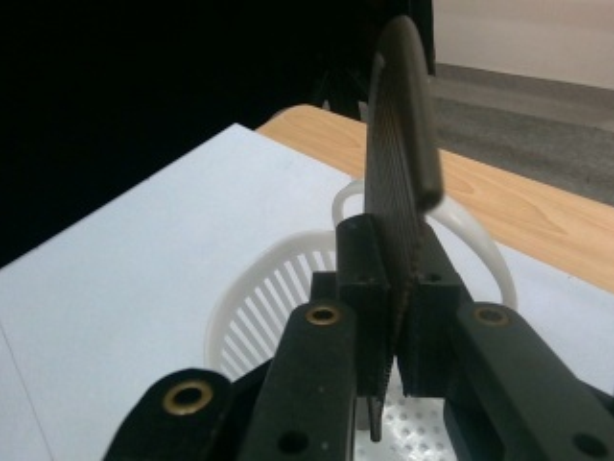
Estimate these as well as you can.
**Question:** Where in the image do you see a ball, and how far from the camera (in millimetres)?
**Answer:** no ball in view

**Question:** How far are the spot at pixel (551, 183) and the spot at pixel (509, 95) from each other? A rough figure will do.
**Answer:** about 536 mm

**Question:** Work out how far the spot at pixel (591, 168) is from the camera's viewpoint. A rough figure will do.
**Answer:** about 1183 mm

